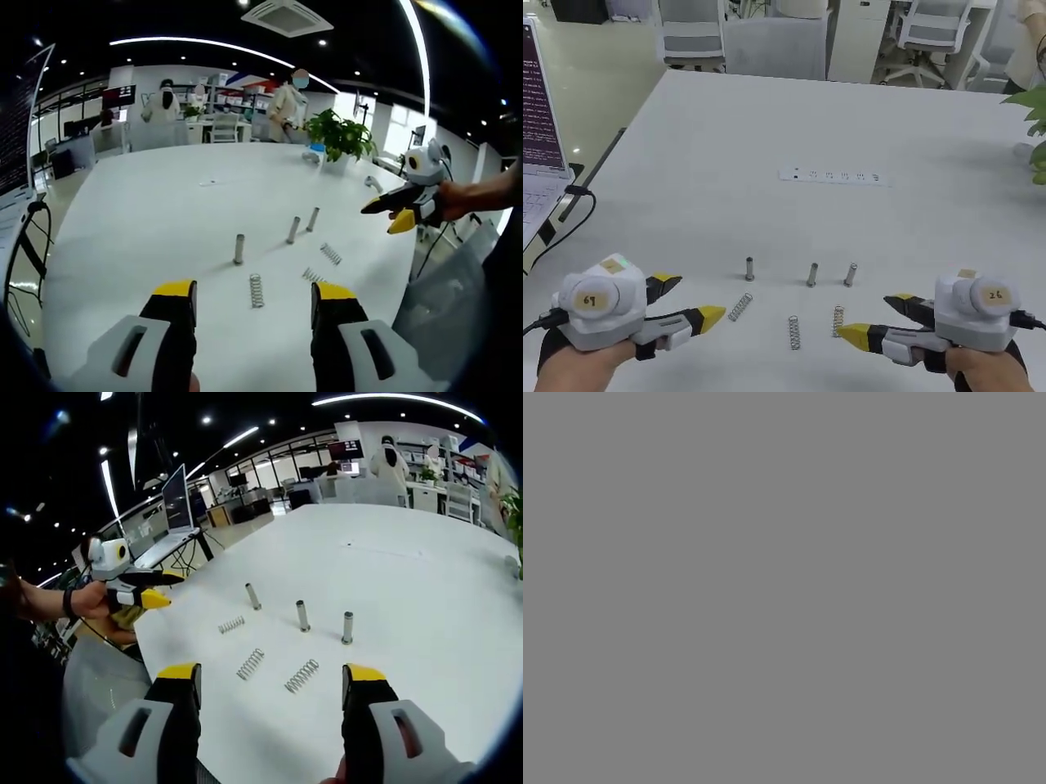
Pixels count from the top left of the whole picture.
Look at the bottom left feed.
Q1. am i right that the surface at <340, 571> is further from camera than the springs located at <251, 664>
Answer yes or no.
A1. Yes

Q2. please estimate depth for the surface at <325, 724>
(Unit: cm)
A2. Roughly 14.9 cm

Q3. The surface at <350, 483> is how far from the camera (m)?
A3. Roughly 0.910 m

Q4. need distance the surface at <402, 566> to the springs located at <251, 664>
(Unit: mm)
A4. Roughly 386 mm

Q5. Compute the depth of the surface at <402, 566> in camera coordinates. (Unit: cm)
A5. Roughly 31.6 cm

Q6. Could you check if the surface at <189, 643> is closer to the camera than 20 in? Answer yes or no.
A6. Yes

